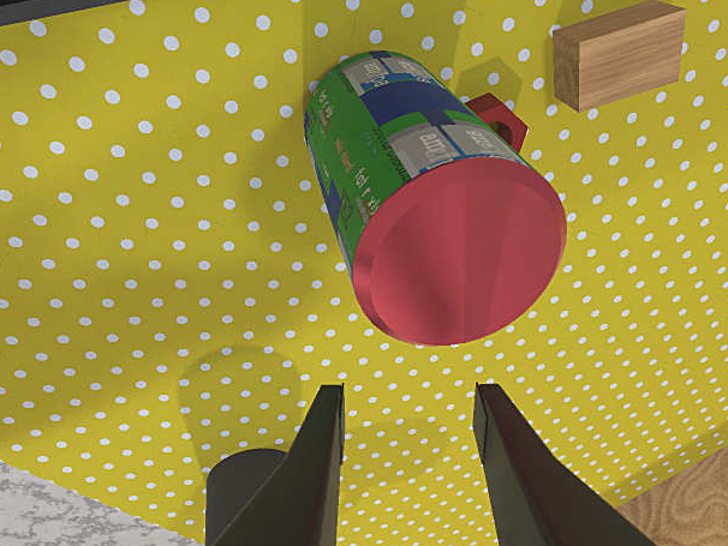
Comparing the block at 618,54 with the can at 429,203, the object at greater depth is the block.
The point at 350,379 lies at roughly 35.2 cm from the camera.
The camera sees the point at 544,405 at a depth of 41.1 cm.
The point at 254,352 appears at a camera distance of 32.2 cm.
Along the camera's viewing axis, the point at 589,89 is 24.5 cm out.
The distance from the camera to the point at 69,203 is 25.0 cm.
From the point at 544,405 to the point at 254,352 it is 22.4 cm.
